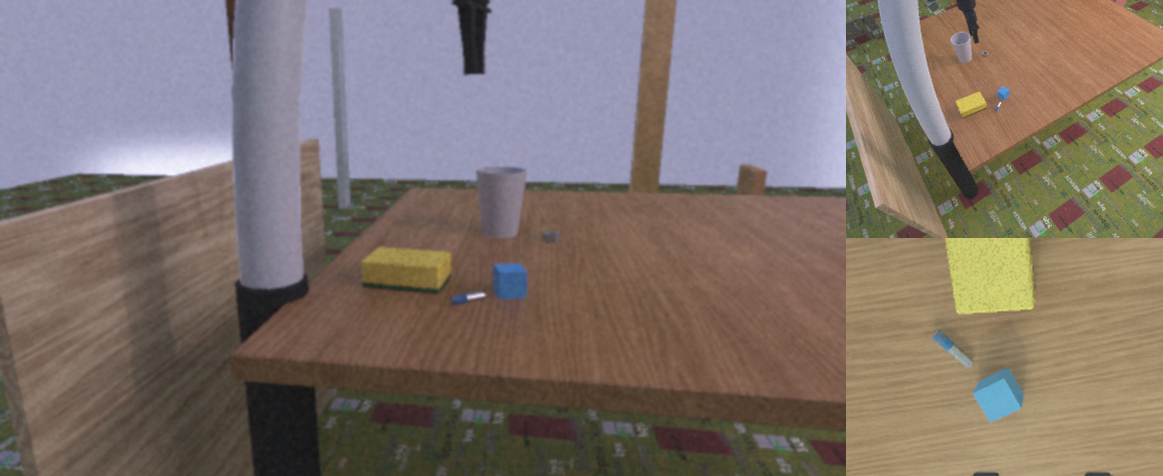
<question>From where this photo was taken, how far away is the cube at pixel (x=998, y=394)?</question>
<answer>Looks like 393 mm.</answer>
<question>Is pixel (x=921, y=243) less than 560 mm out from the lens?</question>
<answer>yes</answer>
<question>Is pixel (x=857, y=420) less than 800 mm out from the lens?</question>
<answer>yes</answer>
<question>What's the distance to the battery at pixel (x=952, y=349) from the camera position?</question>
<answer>Roughly 411 mm.</answer>
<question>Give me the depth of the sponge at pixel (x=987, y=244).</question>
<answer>I'd say 352 mm.</answer>
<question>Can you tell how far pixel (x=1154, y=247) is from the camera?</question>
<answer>Depth: 367 mm.</answer>
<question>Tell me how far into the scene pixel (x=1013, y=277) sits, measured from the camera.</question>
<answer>About 357 mm.</answer>
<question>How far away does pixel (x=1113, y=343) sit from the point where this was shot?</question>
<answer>Pixel (x=1113, y=343) sits about 397 mm away.</answer>
